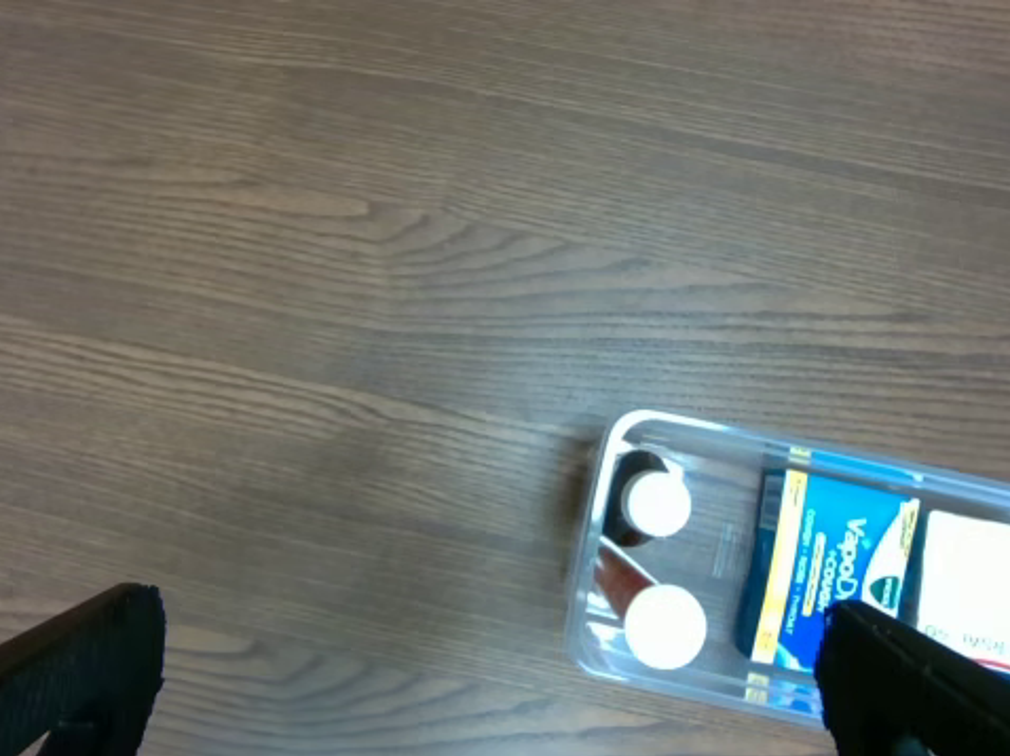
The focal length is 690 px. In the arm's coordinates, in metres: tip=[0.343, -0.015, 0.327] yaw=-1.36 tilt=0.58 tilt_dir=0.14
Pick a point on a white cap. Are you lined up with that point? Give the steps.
White cap: pixel (666, 619)
Where the gripper would land: (462, 501)
Offset right in the image ≈ 0.084 m
Offset up in the image ≈ -0.042 m
Image right, in the arm's axes = (cos(yaw), sin(yaw)) = (cos(-1.36), sin(-1.36)) = (0.209, -0.978)
Image up, in the arm's axes = (-sin(yaw), cos(yaw)) = (0.978, 0.209)
Move = offset right · image right + offset up · image up = 0.084 · (0.209, -0.978) + (-0.042) · (0.978, 0.209) = (-0.024, -0.091) m
New position = tip + move = (0.343, -0.015) + (-0.024, -0.091) = (0.319, -0.106) m
Length of the move = √((-0.024)² + (-0.091)²) = 0.094 m
Lined up (within 0.02 m)? 0.094 ≥ 0.02, so no
